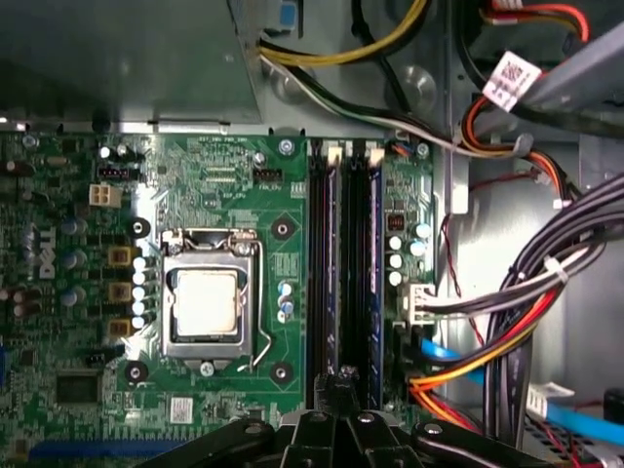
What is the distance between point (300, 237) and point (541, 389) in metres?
0.13

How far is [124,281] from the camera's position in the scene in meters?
0.20

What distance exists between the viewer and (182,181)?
7.96 inches

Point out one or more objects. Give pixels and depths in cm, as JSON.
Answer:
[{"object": "green motherboard", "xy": [224, 185], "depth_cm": 20.3}, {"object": "silver processor socket", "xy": [209, 301], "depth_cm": 19.6}]

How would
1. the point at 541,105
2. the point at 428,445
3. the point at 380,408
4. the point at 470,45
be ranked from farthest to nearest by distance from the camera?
the point at 470,45
the point at 380,408
the point at 541,105
the point at 428,445

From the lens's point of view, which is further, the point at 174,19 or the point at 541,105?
the point at 541,105

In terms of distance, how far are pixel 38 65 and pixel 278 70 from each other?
0.337ft

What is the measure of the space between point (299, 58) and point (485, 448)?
17.0 cm

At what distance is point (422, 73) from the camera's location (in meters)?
0.22

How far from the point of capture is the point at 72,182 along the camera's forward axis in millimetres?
200

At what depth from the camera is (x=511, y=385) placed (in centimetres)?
15.3

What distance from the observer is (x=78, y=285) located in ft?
0.65

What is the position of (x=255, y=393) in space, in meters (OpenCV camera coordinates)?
(-0.029, 0.080, 0.201)

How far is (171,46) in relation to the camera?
0.426ft

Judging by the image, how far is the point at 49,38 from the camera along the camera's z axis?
126 millimetres

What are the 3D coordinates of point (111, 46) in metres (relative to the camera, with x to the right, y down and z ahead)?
(-0.068, -0.066, 0.130)

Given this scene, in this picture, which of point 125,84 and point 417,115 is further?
point 417,115
